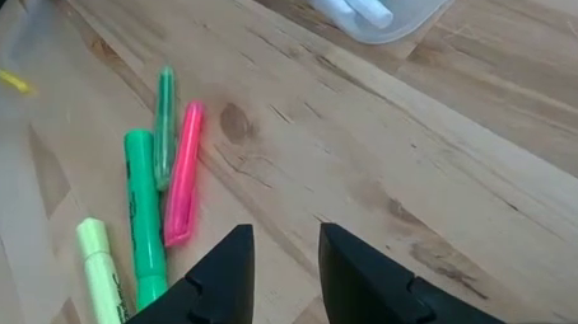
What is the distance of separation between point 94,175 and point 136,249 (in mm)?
93

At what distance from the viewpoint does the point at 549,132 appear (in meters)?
0.157

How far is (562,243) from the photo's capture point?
144 millimetres

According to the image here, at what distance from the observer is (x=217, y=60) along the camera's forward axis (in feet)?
0.841

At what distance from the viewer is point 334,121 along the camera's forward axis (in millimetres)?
201

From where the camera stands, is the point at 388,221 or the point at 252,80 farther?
the point at 252,80

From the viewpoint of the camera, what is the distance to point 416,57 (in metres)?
0.192

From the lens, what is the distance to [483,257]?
153mm

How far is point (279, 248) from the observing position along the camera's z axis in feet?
0.631

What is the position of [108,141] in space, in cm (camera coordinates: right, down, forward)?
(-12.9, -1.5, 28.4)

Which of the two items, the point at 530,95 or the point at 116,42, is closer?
the point at 530,95

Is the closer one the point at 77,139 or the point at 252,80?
the point at 252,80

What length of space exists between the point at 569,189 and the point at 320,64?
4.77 inches

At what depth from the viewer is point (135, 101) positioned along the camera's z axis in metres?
0.285

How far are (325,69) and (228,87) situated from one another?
0.203ft

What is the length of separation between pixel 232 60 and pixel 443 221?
0.153 metres

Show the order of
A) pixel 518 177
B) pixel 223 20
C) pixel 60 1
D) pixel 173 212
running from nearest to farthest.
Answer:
pixel 518 177, pixel 173 212, pixel 223 20, pixel 60 1

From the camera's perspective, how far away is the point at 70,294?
25.0 centimetres

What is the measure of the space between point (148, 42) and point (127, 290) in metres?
0.179

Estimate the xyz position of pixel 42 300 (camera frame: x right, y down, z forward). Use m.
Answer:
(-0.167, 0.094, 0.262)

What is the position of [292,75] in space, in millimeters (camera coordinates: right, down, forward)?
(1, -46, 224)

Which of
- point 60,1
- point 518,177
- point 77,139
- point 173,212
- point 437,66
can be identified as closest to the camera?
point 518,177
